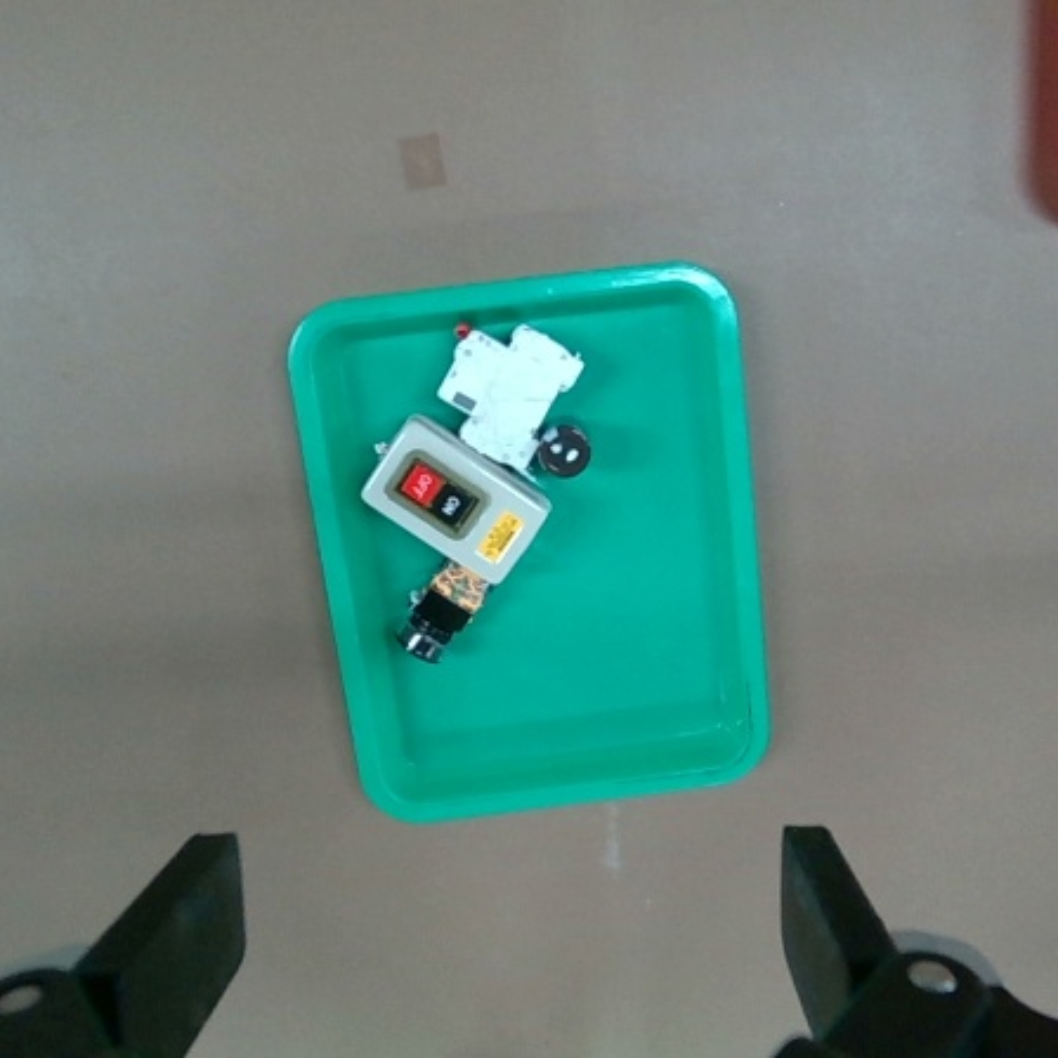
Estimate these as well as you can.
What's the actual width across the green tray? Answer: 261 millimetres
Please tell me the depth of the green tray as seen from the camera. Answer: 604 millimetres
